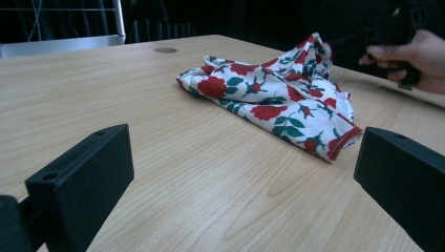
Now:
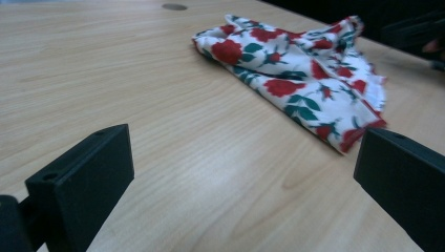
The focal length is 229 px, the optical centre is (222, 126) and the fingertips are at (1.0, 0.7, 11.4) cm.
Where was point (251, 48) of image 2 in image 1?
[233, 82]
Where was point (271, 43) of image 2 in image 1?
[250, 75]
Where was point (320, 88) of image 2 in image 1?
[300, 108]
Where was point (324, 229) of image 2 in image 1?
[308, 228]
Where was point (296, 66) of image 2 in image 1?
[275, 92]
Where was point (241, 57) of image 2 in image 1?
[226, 90]
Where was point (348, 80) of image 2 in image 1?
[321, 99]
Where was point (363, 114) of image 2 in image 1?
[341, 125]
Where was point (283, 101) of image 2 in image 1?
[271, 123]
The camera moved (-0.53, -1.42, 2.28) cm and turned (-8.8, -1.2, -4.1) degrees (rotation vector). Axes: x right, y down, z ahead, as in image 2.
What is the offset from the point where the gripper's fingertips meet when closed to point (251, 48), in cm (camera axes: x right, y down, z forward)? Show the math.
Same point in image 1: (233, 82)
Lens distortion: small
With the camera's turn undone = (233, 82) rotated by (8.8, 1.2, 4.1) degrees = (243, 45)
Shift in x = 243 - 251 = -8 px, too small to triangulate
Estimated depth: about 24.6 cm
Right of the camera = (x - centre x) * depth / focal length = (251 - 222) * 24.6 / 229 = 3.1 cm
Down from the camera = (y - centre y) * depth / focal length = (48 - 126) * 24.6 / 229 = -8.4 cm
From the fingertips = (right, down, depth) - fingertips = (3.1, -8.4, 24.6) - (1.0, 0.7, 11.4) = (2.1, -9.1, 13.2) cm
Would closing now pinch that exact spot? no
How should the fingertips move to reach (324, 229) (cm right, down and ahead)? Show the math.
Same point in image 1: (308, 228)
Lens distortion: small
With the camera's turn undone = (308, 228) rotated by (8.8, 1.2, 4.1) degrees = (303, 195)
Shift in y = 195 - 229 = -34 px
Pixels from centre = 195 - 126 = 69 px
Depth = (focal length * move down - pixels from centre * move ahead) / shift = (229 * (-1.42) - 69 * 2.28) / (-34) = (-325.18 - 157.32) / (-34) = -482.5 / (-34) = 14.2 cm
Right of the camera = (x - centre x) * depth / focal length = (324 - 222) * 14.2 / 229 = 6.3 cm
Down from the camera = (y - centre y) * depth / focal length = (229 - 126) * 14.2 / 229 = 6.4 cm
From the fingertips = (right, down, depth) - fingertips = (6.3, 6.4, 14.2) - (1.0, 0.7, 11.4) = (5.3, 5.7, 2.8) cm
Would closing now pinch that exact spot? no
